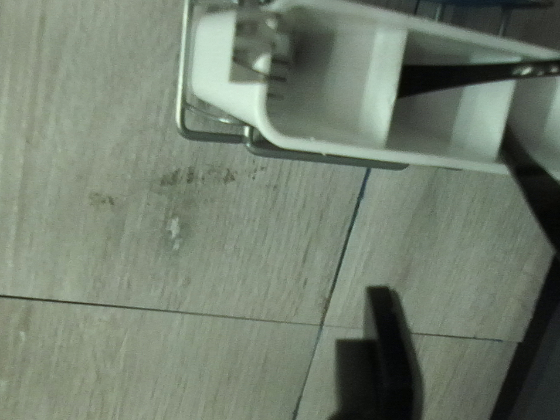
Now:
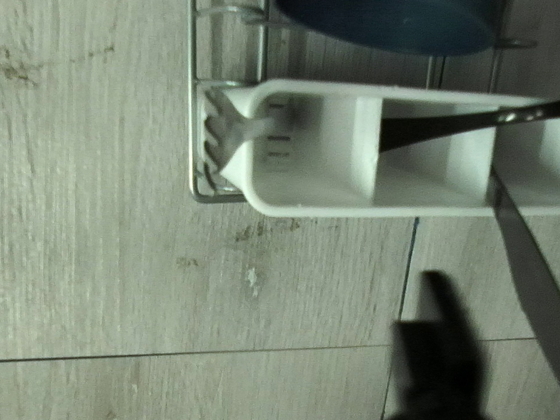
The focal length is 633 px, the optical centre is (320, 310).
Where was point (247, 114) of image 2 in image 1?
moved
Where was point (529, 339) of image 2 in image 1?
[458, 337]
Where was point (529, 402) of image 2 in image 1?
[450, 403]
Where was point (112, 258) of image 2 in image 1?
[11, 181]
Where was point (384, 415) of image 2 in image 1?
[301, 406]
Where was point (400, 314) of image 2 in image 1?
[331, 295]
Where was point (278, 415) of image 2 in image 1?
[186, 387]
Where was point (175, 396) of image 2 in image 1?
[69, 352]
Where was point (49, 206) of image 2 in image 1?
out of view
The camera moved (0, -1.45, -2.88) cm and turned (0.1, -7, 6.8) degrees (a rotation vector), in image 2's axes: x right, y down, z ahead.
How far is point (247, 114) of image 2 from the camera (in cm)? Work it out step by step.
Same point in image 1: it moved, so can't triangulate
Depth by eye ~ 21.0 cm
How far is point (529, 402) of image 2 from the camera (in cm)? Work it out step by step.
Same point in image 1: (450, 403)
Lens distortion: small
Corrected for the turn = (450, 403) rotated by (-0.1, 7, -6.8) degrees = (544, 386)
Parallax in y = 386 - 402 = -16 px
Pixels from centre = 386 - 310 = 76 px
Depth = (focal length * move down - pixels from centre * move ahead) / parallax = (633 * (-1.45) - 76 * (-2.88)) / (-16) = (-917.85 - (-218.88)) / (-16) = -698.97 / (-16) = 43.7 cm
